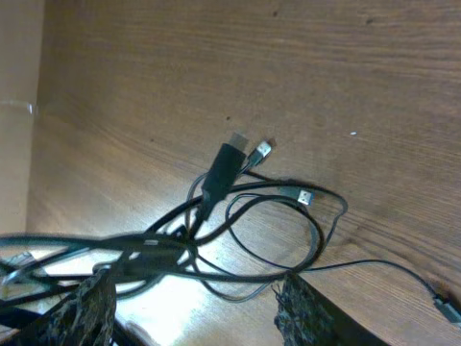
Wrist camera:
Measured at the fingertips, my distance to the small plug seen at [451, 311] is 10.5 in.
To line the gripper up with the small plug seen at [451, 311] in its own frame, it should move 8.0 in to the right and 5.3 in down.
